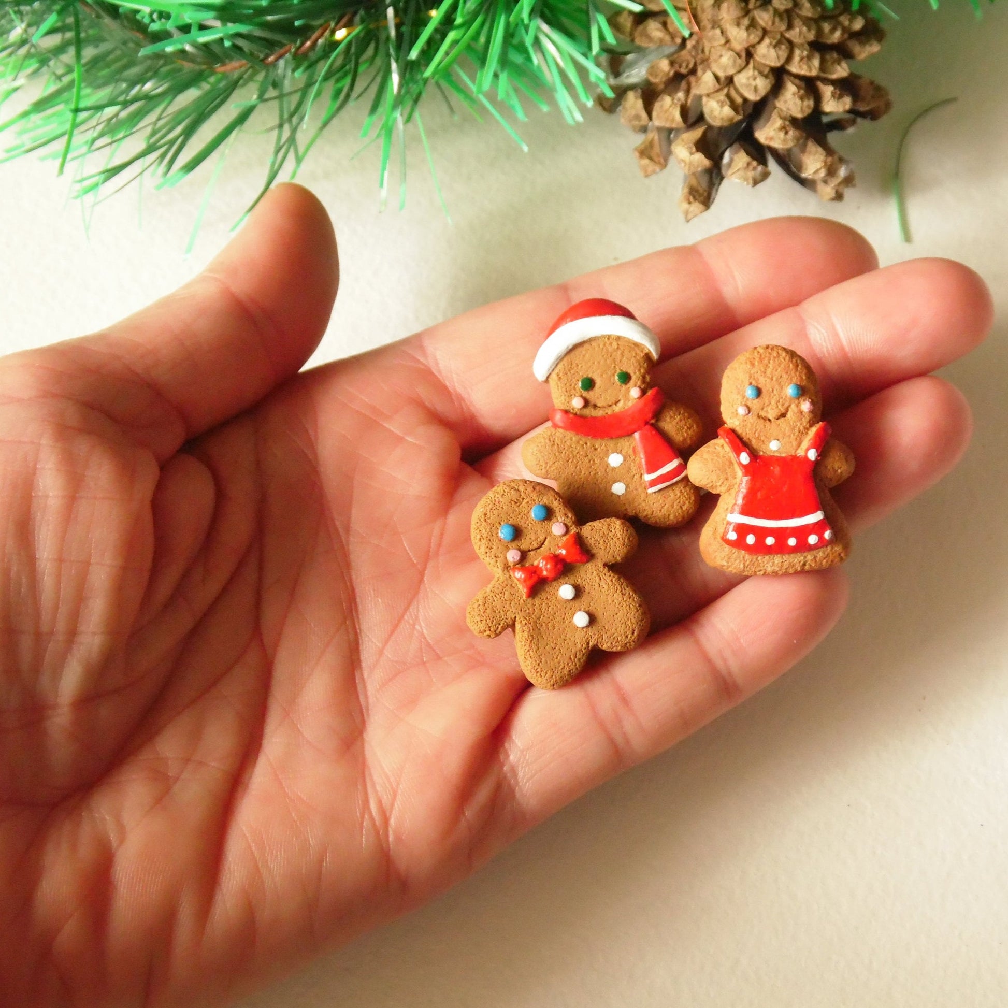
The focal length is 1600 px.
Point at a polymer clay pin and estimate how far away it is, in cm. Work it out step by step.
Position in the image: (772, 471)
Edges: (768, 346), (776, 572)
Size in the image = sqrt((776 - 768)**2 + (572 - 346)**2) = 226 px
Real size ~ 3.4 cm
Depth = focal length * real size / size in the image = 1600 * 3.4 / 226 = 24.1 cm
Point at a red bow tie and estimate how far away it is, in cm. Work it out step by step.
Position in the image: (550, 564)
Edges: (519, 584), (580, 546)
Size in the image = sqrt((580 - 519)**2 + (584 - 546)**2) = 72 px
Real size ~ 1.1 cm
Depth = focal length * real size / size in the image = 1600 * 1.1 / 72 = 24.4 cm
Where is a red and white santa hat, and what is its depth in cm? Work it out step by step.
Position in the image: (589, 329)
Edges: (540, 347), (642, 322)
Size in the image = sqrt((642 - 540)**2 + (347 - 322)**2) = 105 px
Real size ~ 1.7 cm
Depth = focal length * real size / size in the image = 1600 * 1.7 / 105 = 25.9 cm
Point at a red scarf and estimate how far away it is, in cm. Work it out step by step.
Position in the image: (642, 433)
Edges: (551, 409), (686, 466)
Size in the image = sqrt((686 - 551)**2 + (466 - 409)**2) = 147 px
Real size ~ 2.3 cm
Depth = focal length * real size / size in the image = 1600 * 2.3 / 147 = 25.0 cm
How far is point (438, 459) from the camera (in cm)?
26.1
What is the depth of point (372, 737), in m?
0.24
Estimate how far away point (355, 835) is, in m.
0.24
